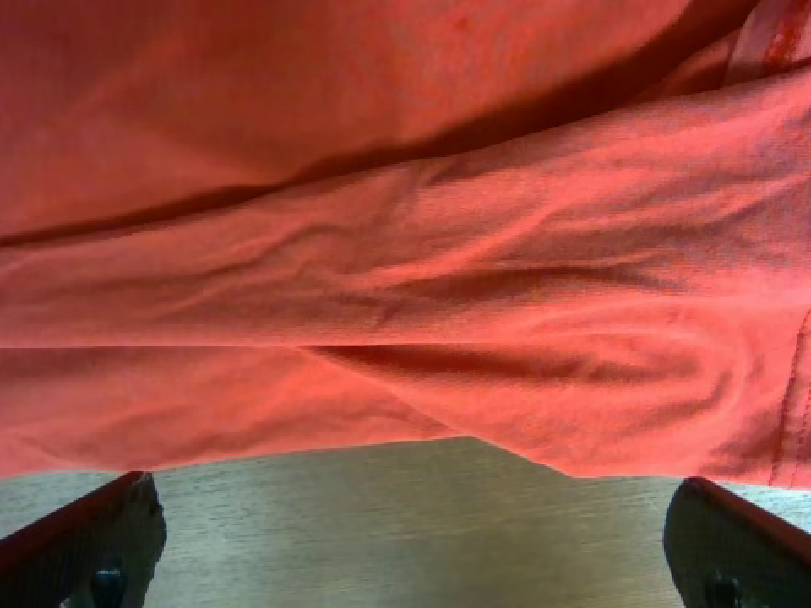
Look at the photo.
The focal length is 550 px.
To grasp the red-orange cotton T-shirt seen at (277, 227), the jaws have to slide left.
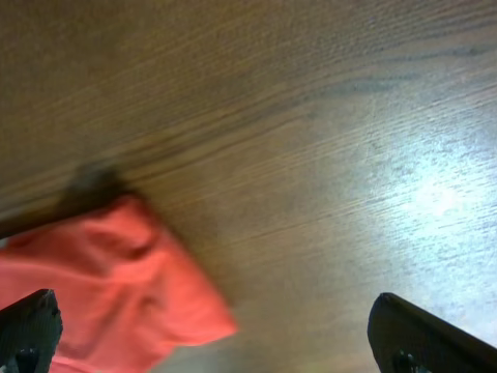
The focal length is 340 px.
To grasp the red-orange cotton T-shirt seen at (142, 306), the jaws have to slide left.
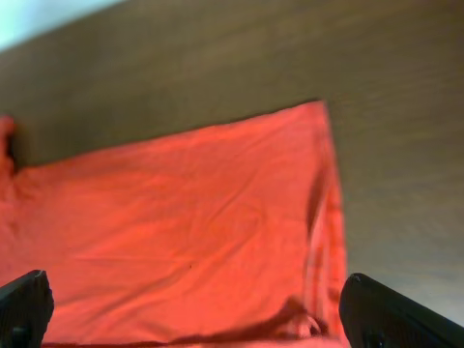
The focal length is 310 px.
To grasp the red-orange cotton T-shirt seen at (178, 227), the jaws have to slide left.
